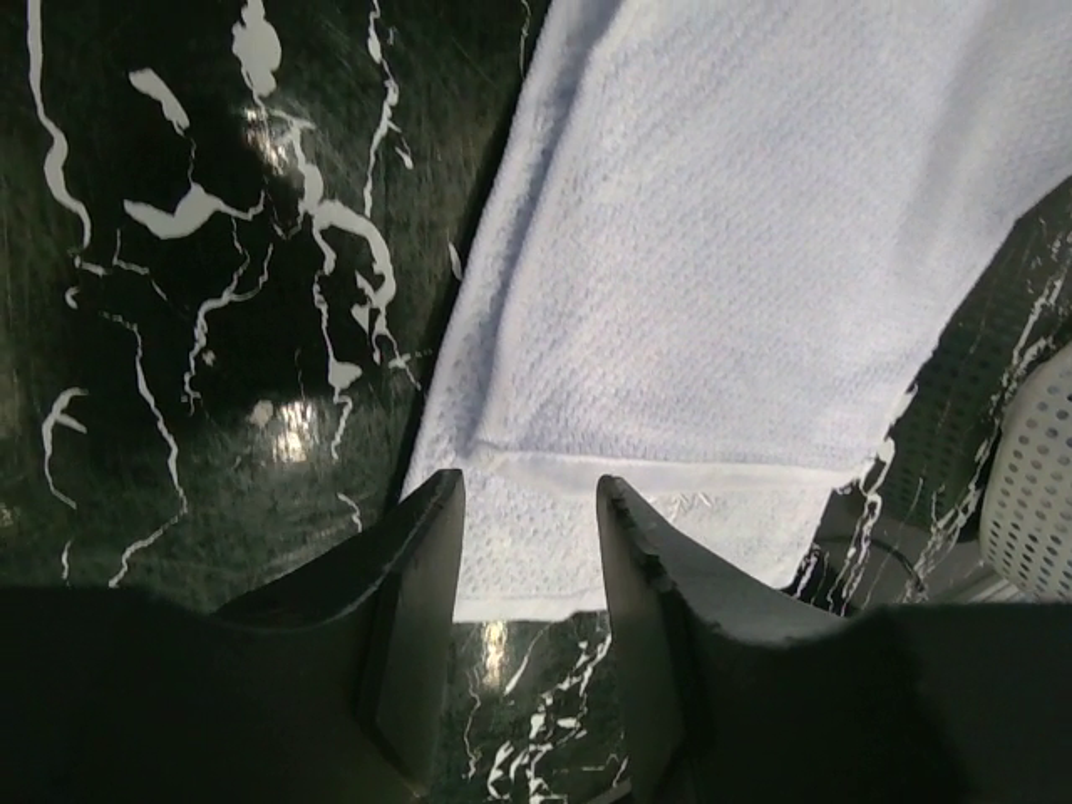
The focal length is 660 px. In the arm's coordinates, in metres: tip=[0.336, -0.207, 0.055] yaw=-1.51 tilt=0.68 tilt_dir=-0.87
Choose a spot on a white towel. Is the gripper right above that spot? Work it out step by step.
White towel: at (749, 205)
Going straight down, the gripper lands at: (455, 424)
Gap right in the picture: about 0.100 m
Gap up in the picture: about 0.050 m
Picture right, in the arm's axes = (cos(yaw), sin(yaw)) = (cos(-1.51), sin(-1.51)) = (0.061, -0.998)
Picture up, in the arm's axes = (-sin(yaw), cos(yaw)) = (0.998, 0.061)
Move = gap right * picture right + gap up * picture up = 0.100 * (0.061, -0.998) + 0.050 * (0.998, 0.061) = (0.056, -0.097) m
Target = tip + move = (0.336, -0.207) + (0.056, -0.097) = (0.392, -0.304) m
Distance to move = sqrt(0.056^2 + (-0.097)^2) = 0.112 m
Lined up (within 0.02 m)? 0.112 >= 0.02, so no
